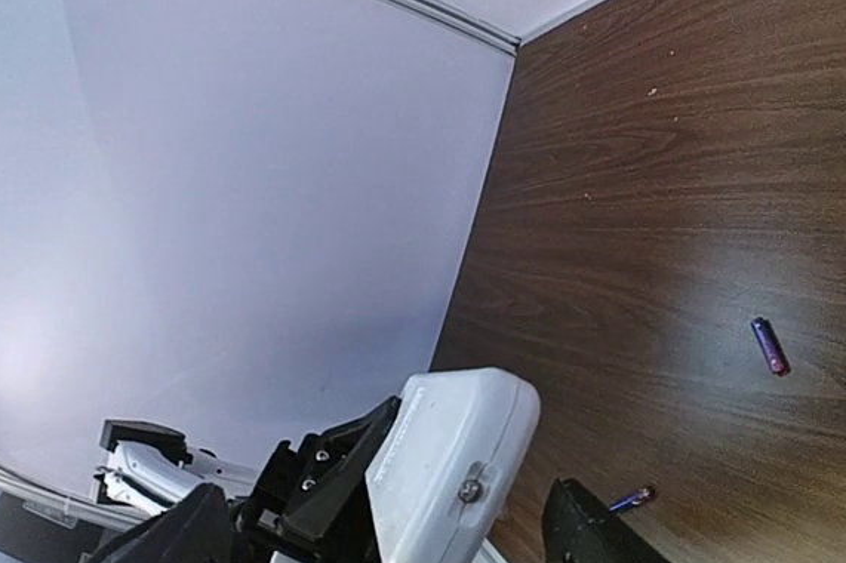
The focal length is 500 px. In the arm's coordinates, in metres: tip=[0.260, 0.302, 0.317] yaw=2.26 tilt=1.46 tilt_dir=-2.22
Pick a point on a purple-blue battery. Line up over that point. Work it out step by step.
Purple-blue battery: pixel (762, 328)
Where the gripper would land: (422, 517)
Gap right in the image ≈ -0.002 m
Gap up in the image ≈ 0.144 m
Image right, in the arm's axes = (cos(yaw), sin(yaw)) = (cos(2.26), sin(2.26)) = (-0.636, 0.772)
Image up, in the arm's axes = (-sin(yaw), cos(yaw)) = (-0.772, -0.636)
Move = gap right × image right + gap up × image up = -0.002 × (-0.636, 0.772) + 0.144 × (-0.772, -0.636) = (-0.110, -0.093) m
New position = tip + move = (0.260, 0.302) + (-0.110, -0.093) = (0.150, 0.209) m
Distance to move = √((-0.110)² + (-0.093)²) = 0.144 m
Lined up to begin with (within 0.02 m)? 0.144 ≥ 0.02, so no
